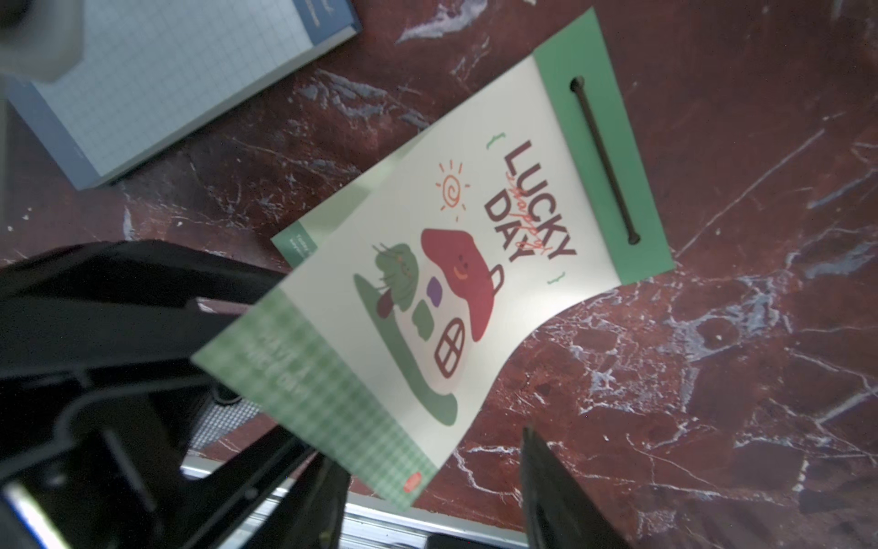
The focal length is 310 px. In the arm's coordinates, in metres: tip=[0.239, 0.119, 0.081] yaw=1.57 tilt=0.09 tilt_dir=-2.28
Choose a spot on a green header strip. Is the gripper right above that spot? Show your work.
Green header strip: at (571, 56)
Where the gripper would land: (443, 312)
Gap right in the picture: about 0.041 m
Gap up in the picture: about 0.104 m
Picture right, in the arm's axes = (cos(yaw), sin(yaw)) = (cos(1.57), sin(1.57)) = (0.001, 1.000)
Picture up, in the arm's axes = (-sin(yaw), cos(yaw)) = (-1.000, 0.001)
Move = gap right * picture right + gap up * picture up = 0.041 * (0.001, 1.000) + 0.104 * (-1.000, 0.001) = (-0.104, 0.041) m
New position = tip + move = (0.239, 0.119) + (-0.104, 0.041) = (0.135, 0.160) m
Length of the move = sqrt((-0.104)^2 + 0.041^2) = 0.112 m
Lined up (within 0.02 m)? 0.112 >= 0.02, so no
